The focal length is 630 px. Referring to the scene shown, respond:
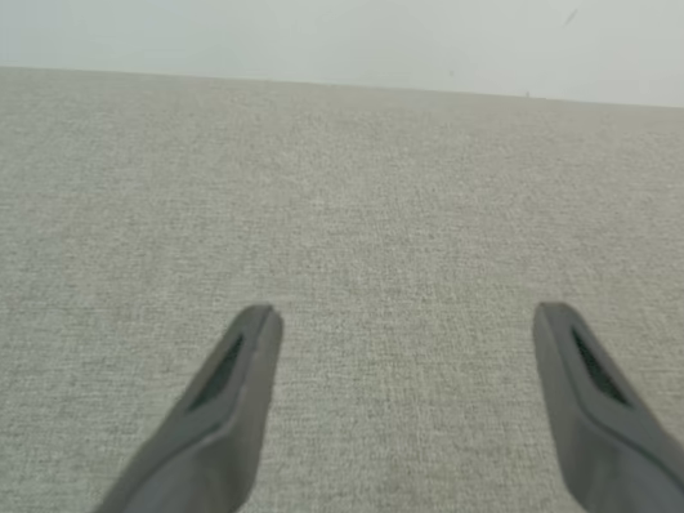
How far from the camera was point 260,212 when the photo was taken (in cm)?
26.6

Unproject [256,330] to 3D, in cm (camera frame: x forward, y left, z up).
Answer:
(9.6, 1.3, -1.1)

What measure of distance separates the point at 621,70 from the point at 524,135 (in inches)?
16.08

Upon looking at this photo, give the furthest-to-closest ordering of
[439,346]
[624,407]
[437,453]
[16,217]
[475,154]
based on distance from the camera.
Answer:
1. [475,154]
2. [16,217]
3. [439,346]
4. [437,453]
5. [624,407]

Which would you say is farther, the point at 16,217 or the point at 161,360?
the point at 16,217

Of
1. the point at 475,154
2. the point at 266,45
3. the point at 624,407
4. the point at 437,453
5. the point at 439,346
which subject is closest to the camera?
the point at 624,407

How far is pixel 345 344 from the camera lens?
0.209m

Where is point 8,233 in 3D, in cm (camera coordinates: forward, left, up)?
(25.1, 12.8, 0.9)

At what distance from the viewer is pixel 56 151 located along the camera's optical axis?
30.6cm

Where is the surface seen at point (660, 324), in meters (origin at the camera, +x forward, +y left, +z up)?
(0.223, -0.115, -0.025)

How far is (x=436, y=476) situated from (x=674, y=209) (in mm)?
188

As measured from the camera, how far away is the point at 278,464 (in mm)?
177

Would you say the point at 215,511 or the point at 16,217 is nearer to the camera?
the point at 215,511

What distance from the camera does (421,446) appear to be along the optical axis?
182 millimetres

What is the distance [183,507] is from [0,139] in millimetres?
296

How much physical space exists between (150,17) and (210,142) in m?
0.380

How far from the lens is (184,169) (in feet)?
0.964

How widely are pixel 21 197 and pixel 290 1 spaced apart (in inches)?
16.81

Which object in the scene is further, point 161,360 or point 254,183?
point 254,183

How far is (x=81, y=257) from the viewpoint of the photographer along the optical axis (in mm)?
240

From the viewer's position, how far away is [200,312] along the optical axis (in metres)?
0.219

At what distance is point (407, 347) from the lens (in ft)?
0.687

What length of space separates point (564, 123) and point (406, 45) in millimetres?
317
